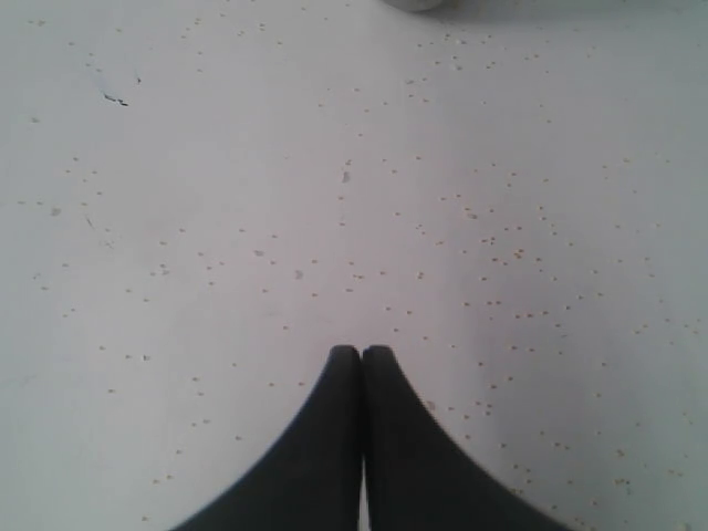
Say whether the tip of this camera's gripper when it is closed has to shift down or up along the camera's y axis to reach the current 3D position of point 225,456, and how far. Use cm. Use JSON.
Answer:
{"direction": "down", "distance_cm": 6.8}

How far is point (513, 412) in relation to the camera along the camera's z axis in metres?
0.268

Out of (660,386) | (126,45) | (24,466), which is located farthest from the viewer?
(126,45)

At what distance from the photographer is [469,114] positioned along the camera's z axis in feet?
1.017

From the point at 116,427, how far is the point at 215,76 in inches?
7.39

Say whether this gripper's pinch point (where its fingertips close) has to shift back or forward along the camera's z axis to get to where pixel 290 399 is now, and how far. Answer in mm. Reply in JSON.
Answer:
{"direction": "forward", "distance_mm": 143}

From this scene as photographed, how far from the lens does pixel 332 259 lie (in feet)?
0.926

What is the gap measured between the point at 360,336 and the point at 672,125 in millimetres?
218

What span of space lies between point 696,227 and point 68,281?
0.330 m

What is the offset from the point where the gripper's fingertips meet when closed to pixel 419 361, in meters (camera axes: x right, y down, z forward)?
(0.032, 0.028, 0.152)

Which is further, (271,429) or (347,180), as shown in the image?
(347,180)

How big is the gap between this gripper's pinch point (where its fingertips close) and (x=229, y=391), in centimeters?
15.9

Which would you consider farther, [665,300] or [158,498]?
[665,300]

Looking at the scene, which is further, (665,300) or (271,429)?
(665,300)

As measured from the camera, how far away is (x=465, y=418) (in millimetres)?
266

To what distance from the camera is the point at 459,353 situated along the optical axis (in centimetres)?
27.4

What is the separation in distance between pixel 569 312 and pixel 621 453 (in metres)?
0.070

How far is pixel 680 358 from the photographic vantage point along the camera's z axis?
28.1cm

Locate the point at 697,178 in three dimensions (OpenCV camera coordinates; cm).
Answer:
(19.3, -3.5, 30.9)

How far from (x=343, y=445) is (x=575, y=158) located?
272mm

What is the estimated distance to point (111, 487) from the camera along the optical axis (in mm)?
247

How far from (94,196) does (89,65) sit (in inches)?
3.01

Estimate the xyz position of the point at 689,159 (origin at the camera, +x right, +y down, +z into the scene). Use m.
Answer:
(0.191, -0.046, 0.311)

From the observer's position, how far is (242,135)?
0.297 m

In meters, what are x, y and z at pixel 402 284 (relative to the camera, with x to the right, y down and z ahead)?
(0.026, 0.023, 0.281)

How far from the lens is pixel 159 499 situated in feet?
0.811

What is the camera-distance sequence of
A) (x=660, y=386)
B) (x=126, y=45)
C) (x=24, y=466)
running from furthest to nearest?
1. (x=126, y=45)
2. (x=660, y=386)
3. (x=24, y=466)
